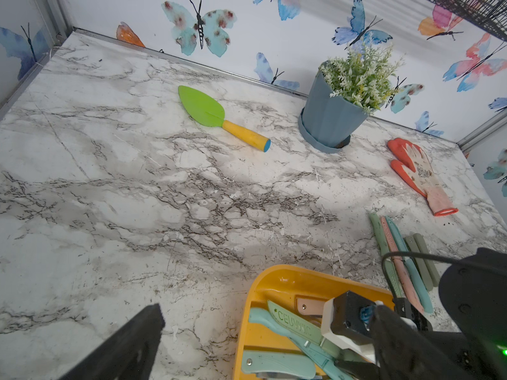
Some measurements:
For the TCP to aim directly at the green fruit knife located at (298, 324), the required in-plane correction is 46 mm right and 179 mm down.
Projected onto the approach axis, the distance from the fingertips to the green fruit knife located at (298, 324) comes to 113 mm.
